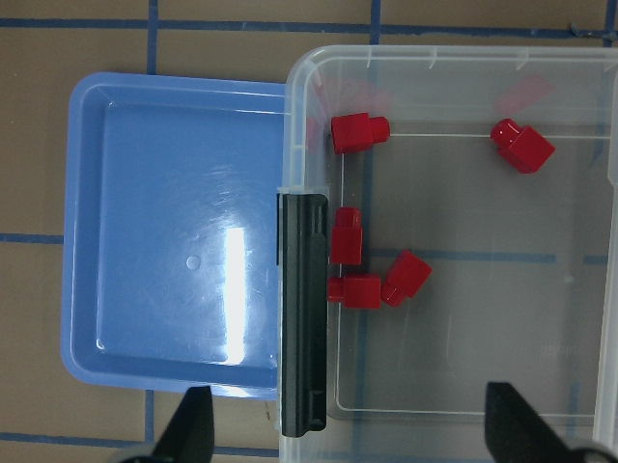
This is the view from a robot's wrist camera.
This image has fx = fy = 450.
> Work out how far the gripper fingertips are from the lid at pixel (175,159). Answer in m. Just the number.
0.384
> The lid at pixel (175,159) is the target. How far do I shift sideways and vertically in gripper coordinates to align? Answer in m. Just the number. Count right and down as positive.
(-0.162, -0.100)
